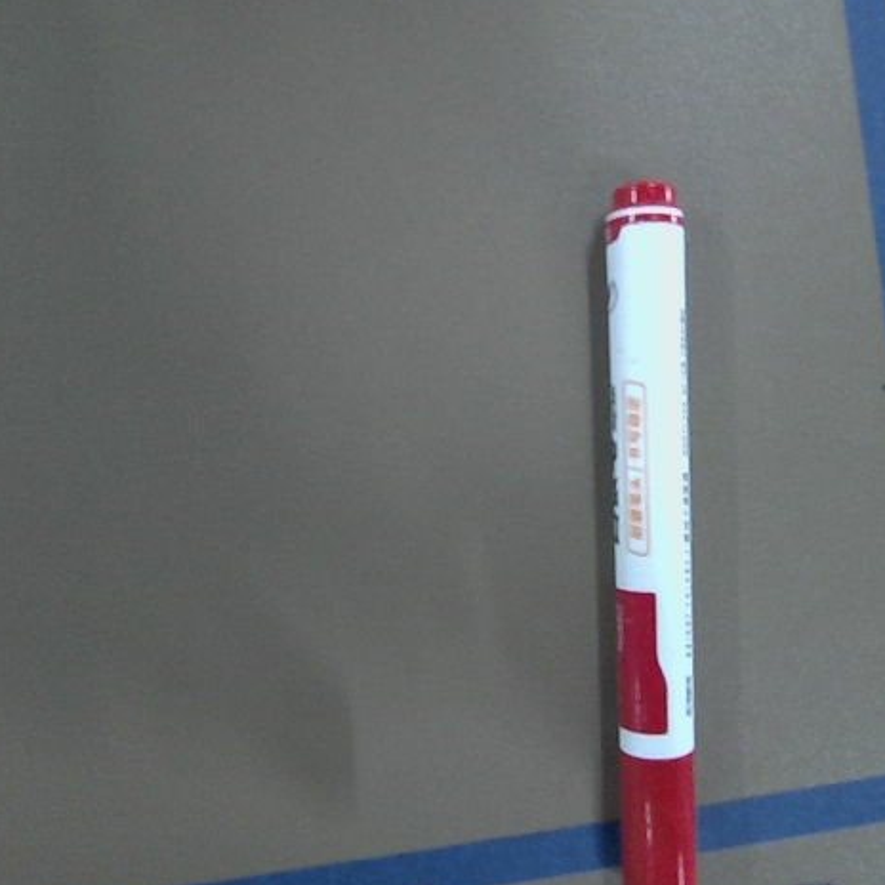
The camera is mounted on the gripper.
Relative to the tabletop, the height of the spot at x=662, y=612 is 1.6 cm.
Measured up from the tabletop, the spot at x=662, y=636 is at 1.6 cm.
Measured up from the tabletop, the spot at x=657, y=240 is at 1.5 cm.
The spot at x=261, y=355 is 0.0 cm above the tabletop.
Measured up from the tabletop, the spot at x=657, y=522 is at 1.6 cm.
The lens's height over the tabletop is 18.3 cm.
